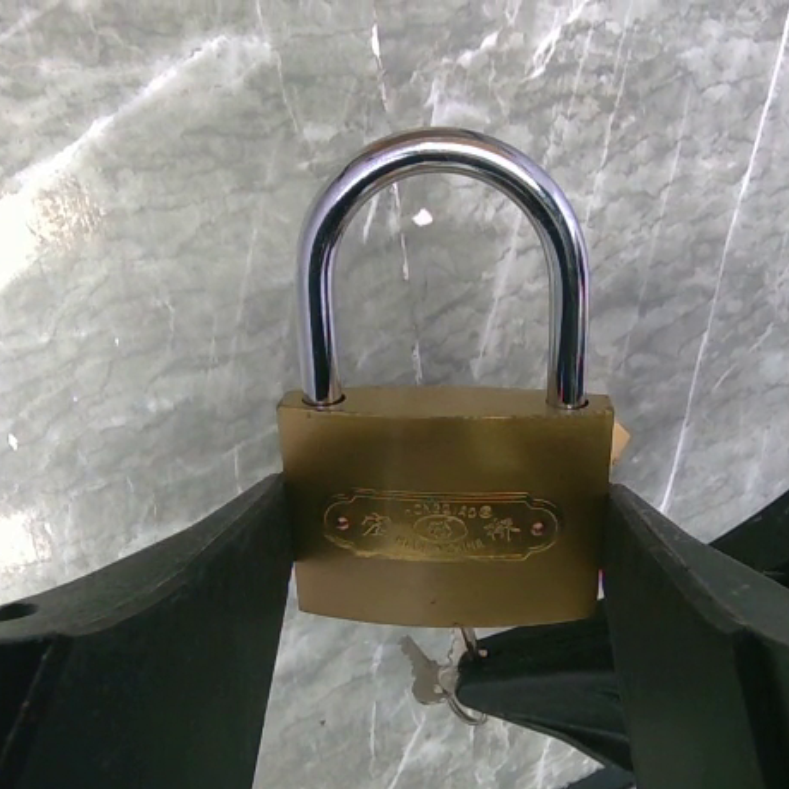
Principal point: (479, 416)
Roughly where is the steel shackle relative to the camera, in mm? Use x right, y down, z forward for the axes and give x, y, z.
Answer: (-13, -46, 119)
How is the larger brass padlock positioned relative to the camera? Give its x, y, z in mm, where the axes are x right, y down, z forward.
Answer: (-6, 18, 134)
